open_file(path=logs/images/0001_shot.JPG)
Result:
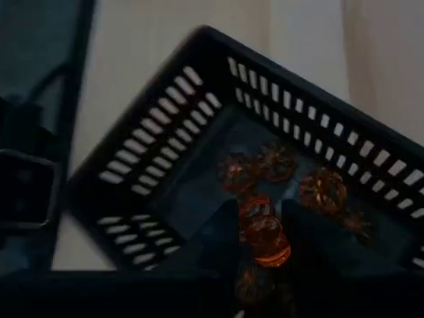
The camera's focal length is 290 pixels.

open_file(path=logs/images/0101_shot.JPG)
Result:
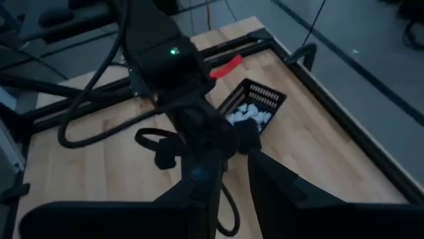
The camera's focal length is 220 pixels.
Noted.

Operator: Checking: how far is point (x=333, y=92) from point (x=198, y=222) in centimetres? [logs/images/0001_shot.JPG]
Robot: Close to 10.7 cm.
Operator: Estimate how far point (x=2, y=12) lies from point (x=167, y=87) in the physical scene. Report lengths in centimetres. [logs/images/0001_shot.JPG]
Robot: They're about 24.2 cm apart.
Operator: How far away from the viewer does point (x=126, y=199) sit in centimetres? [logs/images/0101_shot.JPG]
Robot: About 44.1 cm.
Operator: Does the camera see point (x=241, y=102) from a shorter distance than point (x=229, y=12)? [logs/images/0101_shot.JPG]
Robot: Yes.
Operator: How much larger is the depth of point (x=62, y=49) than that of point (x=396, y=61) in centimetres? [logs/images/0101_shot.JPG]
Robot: About 69.6 cm further away.
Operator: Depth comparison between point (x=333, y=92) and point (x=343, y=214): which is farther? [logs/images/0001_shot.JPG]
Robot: That would be point (x=333, y=92).
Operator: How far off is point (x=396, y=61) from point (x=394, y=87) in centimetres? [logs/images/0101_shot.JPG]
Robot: ~29.3 cm
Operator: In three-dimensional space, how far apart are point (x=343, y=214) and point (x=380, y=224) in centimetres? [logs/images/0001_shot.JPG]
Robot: Somewhere around 1.7 cm.
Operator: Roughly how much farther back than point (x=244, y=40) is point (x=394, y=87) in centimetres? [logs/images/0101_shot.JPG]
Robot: It's 86.0 cm farther away.
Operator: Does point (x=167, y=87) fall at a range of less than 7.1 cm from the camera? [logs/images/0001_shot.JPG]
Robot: No.
